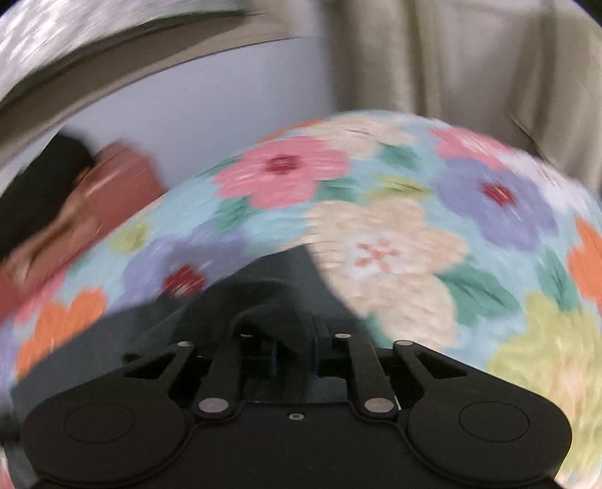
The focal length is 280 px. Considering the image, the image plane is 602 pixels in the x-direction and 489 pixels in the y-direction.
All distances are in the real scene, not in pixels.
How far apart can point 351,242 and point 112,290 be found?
25.0 cm

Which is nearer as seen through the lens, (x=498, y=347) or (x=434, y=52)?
(x=498, y=347)

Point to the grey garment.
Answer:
(271, 301)

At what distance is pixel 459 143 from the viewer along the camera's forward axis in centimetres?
35.0

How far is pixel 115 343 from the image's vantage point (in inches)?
7.84

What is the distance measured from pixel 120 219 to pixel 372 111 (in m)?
0.501

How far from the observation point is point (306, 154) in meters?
0.372

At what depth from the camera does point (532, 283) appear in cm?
18.2

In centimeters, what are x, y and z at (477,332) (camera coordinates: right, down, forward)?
(13.3, 5.1, 16.9)

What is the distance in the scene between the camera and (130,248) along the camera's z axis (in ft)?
0.954

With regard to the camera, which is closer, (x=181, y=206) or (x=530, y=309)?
(x=530, y=309)

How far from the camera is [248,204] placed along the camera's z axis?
12.36 inches

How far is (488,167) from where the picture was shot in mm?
301

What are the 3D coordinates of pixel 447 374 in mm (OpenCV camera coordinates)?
(46, 34, 71)

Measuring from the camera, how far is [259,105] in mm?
767

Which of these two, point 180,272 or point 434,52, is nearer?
point 180,272

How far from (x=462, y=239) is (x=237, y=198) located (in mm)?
251

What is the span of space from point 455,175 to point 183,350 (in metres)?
0.344
